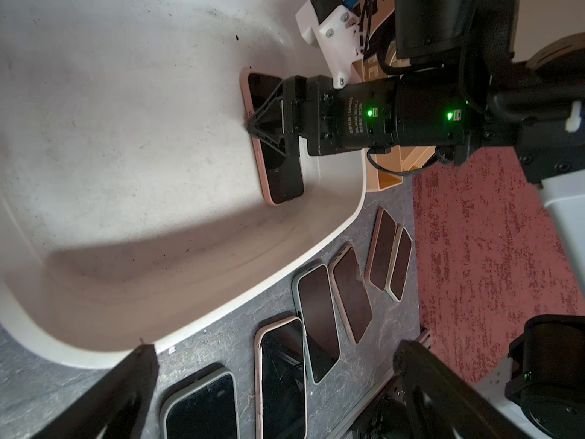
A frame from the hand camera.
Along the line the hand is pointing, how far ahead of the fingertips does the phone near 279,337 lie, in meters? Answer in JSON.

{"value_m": 0.151}

